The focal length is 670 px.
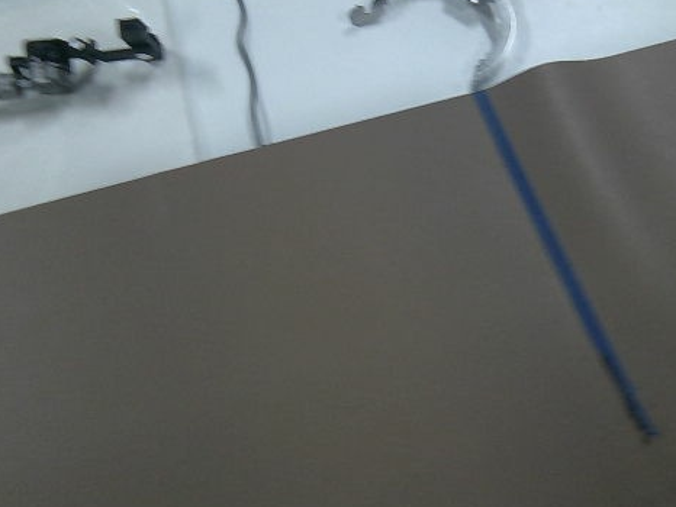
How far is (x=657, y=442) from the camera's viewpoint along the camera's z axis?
370 mm

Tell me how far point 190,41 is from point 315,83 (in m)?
0.131

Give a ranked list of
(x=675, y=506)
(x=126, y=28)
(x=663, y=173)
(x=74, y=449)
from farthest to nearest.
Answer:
(x=126, y=28) → (x=663, y=173) → (x=74, y=449) → (x=675, y=506)

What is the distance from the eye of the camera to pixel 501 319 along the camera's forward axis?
0.407 metres

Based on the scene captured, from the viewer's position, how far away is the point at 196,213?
45.2 centimetres

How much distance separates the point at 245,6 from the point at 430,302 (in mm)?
396

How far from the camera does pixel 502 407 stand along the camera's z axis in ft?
1.266

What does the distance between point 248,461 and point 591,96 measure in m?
0.333

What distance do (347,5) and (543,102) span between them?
10.64 inches

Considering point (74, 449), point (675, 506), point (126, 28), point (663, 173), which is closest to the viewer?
point (675, 506)

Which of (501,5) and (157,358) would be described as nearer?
(157,358)

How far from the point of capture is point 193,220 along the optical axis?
45.1 cm

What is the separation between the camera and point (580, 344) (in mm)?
396

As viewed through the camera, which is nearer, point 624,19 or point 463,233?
point 463,233

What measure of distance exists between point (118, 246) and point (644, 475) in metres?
0.346

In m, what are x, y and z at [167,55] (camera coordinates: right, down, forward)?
(-0.160, -0.187, 0.646)

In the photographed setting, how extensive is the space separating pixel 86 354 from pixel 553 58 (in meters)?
0.467

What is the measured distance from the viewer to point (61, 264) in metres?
0.446

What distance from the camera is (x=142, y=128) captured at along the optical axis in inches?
24.16

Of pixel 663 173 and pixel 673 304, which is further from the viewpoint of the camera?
pixel 663 173

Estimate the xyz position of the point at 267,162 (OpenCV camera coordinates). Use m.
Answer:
(-0.048, -0.062, 0.463)

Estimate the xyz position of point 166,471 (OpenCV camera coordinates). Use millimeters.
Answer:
(-96, 123, 389)

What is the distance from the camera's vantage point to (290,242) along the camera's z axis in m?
0.439
